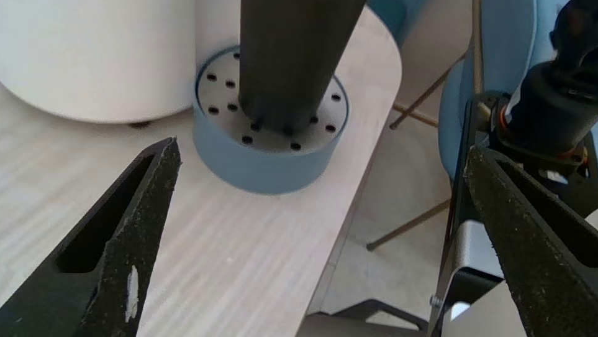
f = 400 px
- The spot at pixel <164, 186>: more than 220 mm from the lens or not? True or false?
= false
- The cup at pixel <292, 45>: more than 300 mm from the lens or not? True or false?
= false
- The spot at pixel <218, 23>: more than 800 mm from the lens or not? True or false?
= false
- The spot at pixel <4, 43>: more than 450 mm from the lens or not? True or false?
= false
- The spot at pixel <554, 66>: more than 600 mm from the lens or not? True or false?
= false
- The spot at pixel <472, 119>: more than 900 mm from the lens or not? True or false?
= false
